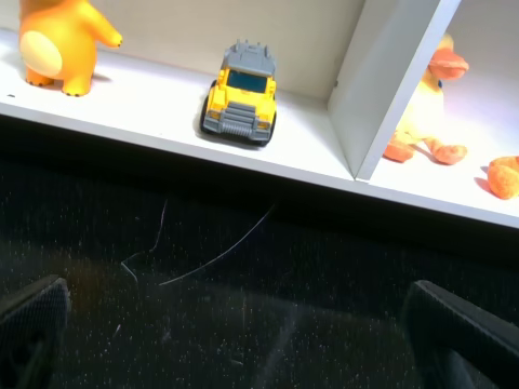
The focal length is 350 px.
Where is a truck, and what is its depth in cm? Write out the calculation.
Pixel: (238, 111)
Opposite edges: (212, 84), (275, 98)
Span in pixels = sqrt((275 - 212)^2 + (98 - 84)^2) = 65 px
True span ≈ 5.2 cm
Depth = focal length * true span / span in pixels = 350 * 5.2 / 65 = 28.0 cm
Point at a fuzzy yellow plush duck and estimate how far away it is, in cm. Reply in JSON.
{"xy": [421, 123], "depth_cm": 33.6}
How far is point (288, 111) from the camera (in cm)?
38.6
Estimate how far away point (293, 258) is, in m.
0.333
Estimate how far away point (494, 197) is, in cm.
30.8
